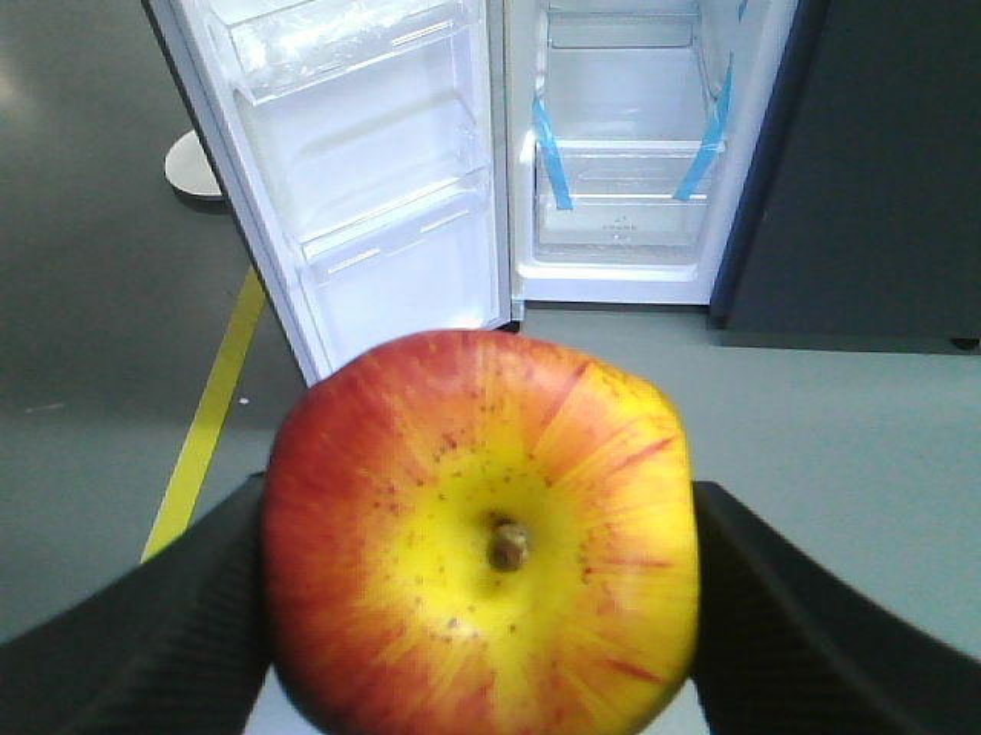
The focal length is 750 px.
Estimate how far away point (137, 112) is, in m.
1.916
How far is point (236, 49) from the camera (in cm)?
70.0
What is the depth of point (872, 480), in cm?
120.1
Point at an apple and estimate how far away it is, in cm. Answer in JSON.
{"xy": [482, 544], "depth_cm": 10.3}
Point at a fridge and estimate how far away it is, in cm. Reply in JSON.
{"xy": [434, 164], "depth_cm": 100.4}
